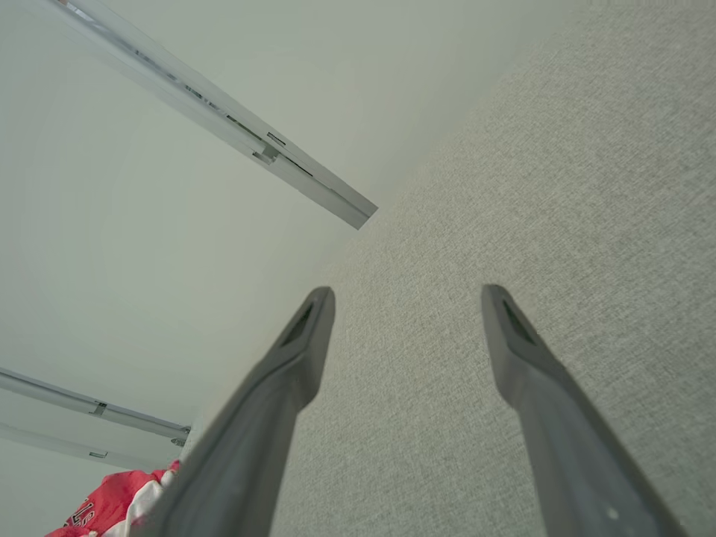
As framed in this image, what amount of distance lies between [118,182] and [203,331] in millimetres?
423

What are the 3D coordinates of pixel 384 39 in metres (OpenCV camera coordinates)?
(0.044, -0.378, 0.600)

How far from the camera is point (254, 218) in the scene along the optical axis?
2.633 feet

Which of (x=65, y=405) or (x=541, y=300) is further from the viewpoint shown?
(x=65, y=405)

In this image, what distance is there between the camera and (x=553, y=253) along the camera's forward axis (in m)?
0.191

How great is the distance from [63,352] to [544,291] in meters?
1.256

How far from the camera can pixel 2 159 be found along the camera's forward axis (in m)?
0.725

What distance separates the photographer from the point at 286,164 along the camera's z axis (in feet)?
2.409

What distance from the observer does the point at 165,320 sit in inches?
38.50

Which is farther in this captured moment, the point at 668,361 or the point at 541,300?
the point at 541,300

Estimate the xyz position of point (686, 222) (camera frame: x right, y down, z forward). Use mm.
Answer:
(142, -20, 143)

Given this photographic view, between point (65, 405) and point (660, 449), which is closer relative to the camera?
point (660, 449)

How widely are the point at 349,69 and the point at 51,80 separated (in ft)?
1.647

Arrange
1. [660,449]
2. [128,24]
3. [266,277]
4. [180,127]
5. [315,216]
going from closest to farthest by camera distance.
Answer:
[660,449]
[128,24]
[180,127]
[315,216]
[266,277]

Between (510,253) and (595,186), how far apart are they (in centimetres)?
5.9

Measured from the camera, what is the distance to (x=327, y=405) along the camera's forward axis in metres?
0.299

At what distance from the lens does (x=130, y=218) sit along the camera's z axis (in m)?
0.801

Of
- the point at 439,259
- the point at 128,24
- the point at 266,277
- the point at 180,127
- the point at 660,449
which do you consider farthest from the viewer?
the point at 266,277

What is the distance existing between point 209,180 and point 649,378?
0.771 m

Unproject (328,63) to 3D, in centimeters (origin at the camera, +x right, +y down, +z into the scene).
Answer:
(-4.9, -34.7, 62.4)

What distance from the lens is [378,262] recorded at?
0.351 m

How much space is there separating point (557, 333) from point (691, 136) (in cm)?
11.5

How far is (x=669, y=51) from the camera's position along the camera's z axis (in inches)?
7.56
